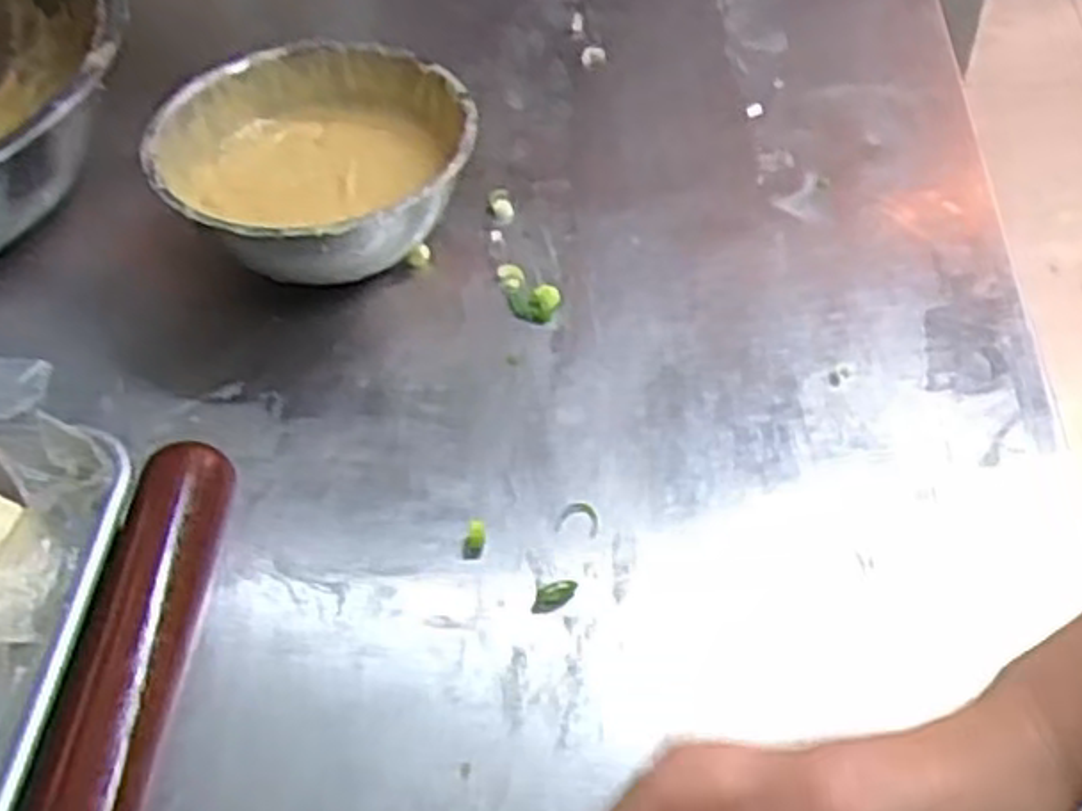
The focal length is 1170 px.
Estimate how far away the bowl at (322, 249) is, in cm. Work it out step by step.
Edge pixels: (140, 148), (474, 148)
Physical size ≈ 18.4 cm
Size in pixels = 474 − 140 = 334 px
Depth = focal length × physical size ÷ size in pixels = 1170 × 18.4 ÷ 334 = 64.5 cm
